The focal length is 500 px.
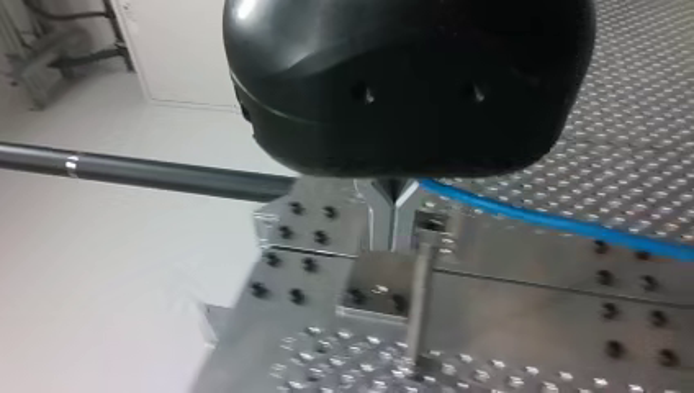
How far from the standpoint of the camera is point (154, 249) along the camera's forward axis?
135.1cm

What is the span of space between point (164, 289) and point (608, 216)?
1104mm

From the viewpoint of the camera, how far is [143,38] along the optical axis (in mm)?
1693

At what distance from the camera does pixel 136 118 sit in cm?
181.4

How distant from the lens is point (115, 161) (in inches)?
20.82

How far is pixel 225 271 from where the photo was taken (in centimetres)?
129.3

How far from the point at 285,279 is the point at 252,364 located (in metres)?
0.07

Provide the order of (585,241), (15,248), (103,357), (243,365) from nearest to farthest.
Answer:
(243,365) < (585,241) < (103,357) < (15,248)

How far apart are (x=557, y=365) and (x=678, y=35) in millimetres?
544

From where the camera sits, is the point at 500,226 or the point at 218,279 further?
the point at 218,279

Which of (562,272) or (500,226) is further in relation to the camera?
(500,226)

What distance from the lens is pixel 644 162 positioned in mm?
454

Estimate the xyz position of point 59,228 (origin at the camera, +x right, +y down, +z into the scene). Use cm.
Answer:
(-82.8, 6.0, 142.1)

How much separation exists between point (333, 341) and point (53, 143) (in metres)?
1.75

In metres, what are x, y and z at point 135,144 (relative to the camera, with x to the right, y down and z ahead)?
(-0.733, -0.212, 1.693)

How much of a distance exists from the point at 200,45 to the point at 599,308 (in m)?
1.60

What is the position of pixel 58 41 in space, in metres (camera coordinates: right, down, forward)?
(-1.121, -0.634, 1.909)

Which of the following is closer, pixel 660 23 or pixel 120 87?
pixel 660 23

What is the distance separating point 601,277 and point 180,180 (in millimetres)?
394

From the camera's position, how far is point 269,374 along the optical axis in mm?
311

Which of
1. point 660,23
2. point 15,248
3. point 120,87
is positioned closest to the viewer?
point 660,23

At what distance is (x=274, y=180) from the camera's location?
0.50 metres

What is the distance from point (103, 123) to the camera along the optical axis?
5.896ft
